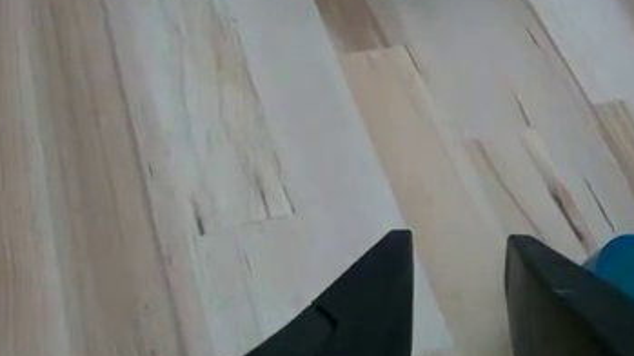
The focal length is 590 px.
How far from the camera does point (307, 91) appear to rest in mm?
283

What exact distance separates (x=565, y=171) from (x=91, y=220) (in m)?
0.215

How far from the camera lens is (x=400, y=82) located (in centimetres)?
29.5

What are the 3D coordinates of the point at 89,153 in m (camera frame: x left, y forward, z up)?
(0.089, 0.252, 0.010)

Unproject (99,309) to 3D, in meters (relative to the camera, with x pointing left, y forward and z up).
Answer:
(0.075, 0.223, -0.046)

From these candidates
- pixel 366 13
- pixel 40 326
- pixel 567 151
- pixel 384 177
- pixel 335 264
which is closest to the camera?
pixel 40 326

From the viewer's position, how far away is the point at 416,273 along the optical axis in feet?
0.807

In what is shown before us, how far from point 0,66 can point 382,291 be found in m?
0.240

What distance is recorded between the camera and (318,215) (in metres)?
0.253

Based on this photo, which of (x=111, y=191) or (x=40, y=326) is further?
(x=111, y=191)

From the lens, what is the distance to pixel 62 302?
0.731ft

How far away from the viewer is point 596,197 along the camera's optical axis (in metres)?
0.278

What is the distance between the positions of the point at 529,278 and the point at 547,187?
0.210 meters

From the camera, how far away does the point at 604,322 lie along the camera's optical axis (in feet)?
0.216

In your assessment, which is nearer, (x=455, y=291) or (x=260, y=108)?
(x=455, y=291)

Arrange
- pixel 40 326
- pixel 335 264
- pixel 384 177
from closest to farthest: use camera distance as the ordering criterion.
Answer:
pixel 40 326
pixel 335 264
pixel 384 177

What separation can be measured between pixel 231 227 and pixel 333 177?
1.93 inches

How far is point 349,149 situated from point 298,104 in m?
0.032

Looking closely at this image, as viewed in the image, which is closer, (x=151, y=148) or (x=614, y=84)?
(x=151, y=148)

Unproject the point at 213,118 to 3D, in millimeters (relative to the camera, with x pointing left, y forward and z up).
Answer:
(44, 268, 26)

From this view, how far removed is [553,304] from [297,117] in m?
0.209

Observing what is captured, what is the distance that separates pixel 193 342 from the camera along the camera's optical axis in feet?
0.728

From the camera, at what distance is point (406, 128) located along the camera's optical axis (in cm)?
28.1
